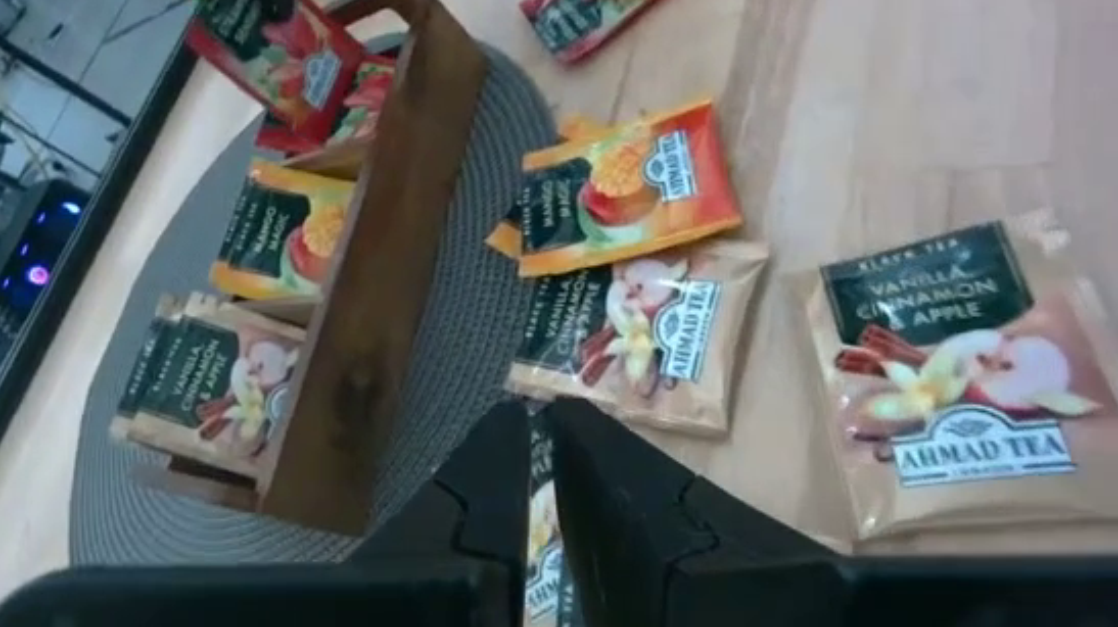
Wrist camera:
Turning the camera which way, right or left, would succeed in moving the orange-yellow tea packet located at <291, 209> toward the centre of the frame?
Left.
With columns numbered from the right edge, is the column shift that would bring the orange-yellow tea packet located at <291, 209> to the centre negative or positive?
Negative.
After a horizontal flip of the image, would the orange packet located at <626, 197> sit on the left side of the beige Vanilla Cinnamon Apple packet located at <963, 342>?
No.
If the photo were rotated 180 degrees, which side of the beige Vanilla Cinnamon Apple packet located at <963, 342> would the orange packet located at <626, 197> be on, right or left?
Right.
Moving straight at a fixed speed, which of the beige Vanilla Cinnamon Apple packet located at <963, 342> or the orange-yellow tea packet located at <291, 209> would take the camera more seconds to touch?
The orange-yellow tea packet.
